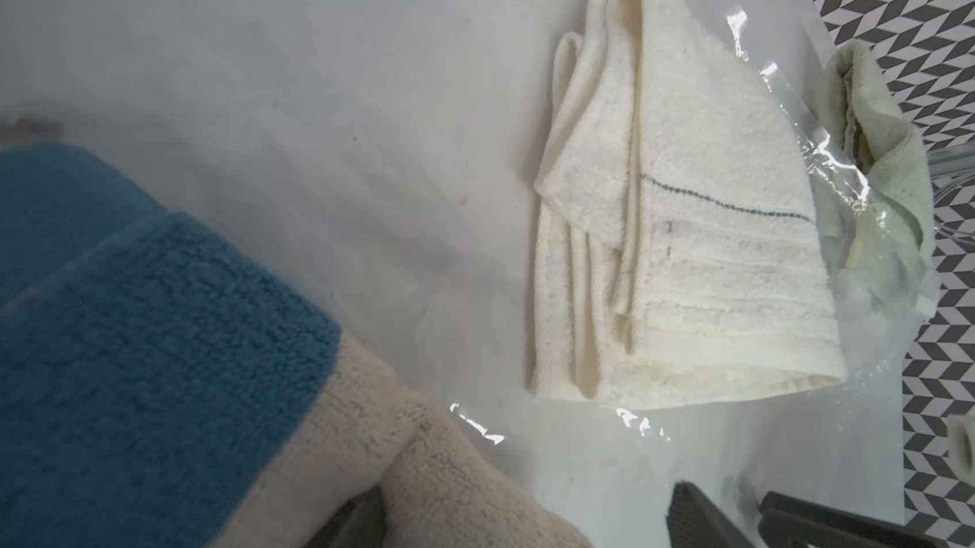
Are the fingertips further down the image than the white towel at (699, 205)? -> Yes.
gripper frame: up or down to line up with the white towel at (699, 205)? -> It's up.
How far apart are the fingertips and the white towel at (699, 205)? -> 14.6 centimetres away.
